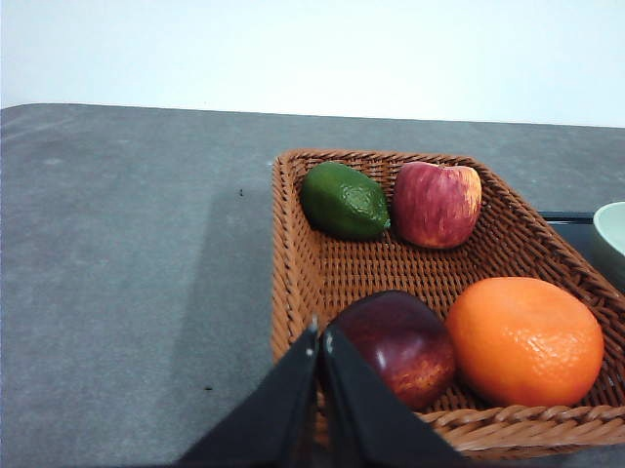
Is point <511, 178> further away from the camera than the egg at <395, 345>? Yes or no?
yes

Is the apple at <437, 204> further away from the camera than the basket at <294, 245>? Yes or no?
yes

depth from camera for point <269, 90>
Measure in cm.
Roughly 69.4cm.

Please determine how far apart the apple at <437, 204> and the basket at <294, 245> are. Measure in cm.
Best guess: 12.6cm.

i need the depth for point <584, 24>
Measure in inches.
It's roughly 27.0in from the lens.

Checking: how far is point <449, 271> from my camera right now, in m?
Approximately 0.355m.

